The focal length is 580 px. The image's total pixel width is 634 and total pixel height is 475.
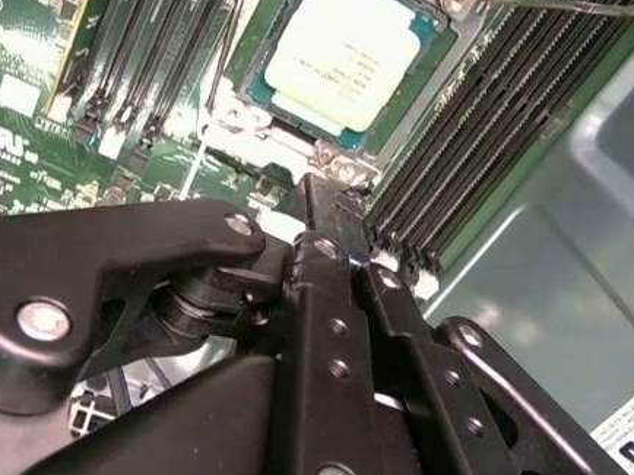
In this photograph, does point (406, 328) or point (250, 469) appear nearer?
point (250, 469)

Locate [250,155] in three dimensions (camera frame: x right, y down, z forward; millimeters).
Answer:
(-24, -30, 208)

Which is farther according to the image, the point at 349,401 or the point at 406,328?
the point at 406,328

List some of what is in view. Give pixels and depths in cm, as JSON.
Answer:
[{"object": "cpu", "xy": [346, 50], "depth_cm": 19.6}]

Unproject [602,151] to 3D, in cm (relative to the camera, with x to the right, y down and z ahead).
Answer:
(10.1, -3.1, 21.1)

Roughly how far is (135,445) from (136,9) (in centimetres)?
16.6

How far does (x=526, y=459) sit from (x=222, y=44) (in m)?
0.158

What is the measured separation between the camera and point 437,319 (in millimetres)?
252

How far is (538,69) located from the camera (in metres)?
0.212

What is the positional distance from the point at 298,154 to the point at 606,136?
0.111m

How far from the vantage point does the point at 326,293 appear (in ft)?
0.342

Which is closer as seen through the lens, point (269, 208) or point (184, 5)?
point (184, 5)

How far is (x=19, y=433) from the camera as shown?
6.3 centimetres

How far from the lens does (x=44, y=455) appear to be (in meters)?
0.063

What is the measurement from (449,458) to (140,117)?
16.8cm

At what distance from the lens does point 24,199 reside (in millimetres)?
224

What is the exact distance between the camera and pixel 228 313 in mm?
110

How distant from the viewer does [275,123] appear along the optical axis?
0.693ft
